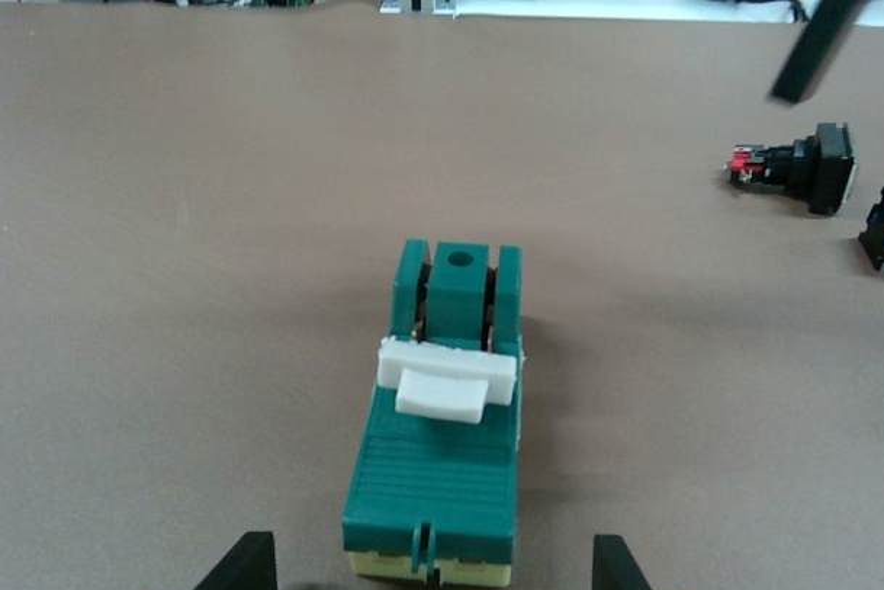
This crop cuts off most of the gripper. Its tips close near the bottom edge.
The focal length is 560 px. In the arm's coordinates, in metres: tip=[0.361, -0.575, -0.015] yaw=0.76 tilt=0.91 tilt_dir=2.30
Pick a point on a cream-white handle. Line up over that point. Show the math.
Cream-white handle: at (443, 380)
Where the gripper would land: (433, 567)
Error right in the image: about 0.003 m
Error up in the image: about 0.028 m
Image right, in the arm's axes = (cos(yaw), sin(yaw)) = (cos(0.76), sin(0.76)) = (0.725, 0.689)
Image up, in the arm's axes = (-sin(yaw), cos(yaw)) = (-0.689, 0.725)
Move = error right * image right + error up * image up = 0.003 * (0.725, 0.689) + 0.028 * (-0.689, 0.725) = (-0.017, 0.022) m
Target = tip + move = (0.361, -0.575) + (-0.017, 0.022) = (0.344, -0.553) m
Distance to move = sqrt((-0.017)^2 + 0.022^2) = 0.028 m
Lined up already (within 0.02 m)? 0.028 >= 0.02, so no
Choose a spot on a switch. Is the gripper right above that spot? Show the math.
Switch: at (437, 452)
Where the gripper would land: (433, 567)
Error right in the image: about 0.001 m
Error up in the image: about 0.016 m
Image right, in the arm's axes = (cos(yaw), sin(yaw)) = (cos(0.76), sin(0.76)) = (0.725, 0.689)
Image up, in the arm's axes = (-sin(yaw), cos(yaw)) = (-0.689, 0.725)
Move = error right * image right + error up * image up = 0.001 * (0.725, 0.689) + 0.016 * (-0.689, 0.725) = (-0.010, 0.012) m
Target = tip + move = (0.361, -0.575) + (-0.010, 0.012) = (0.351, -0.563) m
Distance to move = sqrt((-0.010)^2 + 0.012^2) = 0.016 m
Lined up (within 0.02 m)? 0.016 < 0.02, so yes
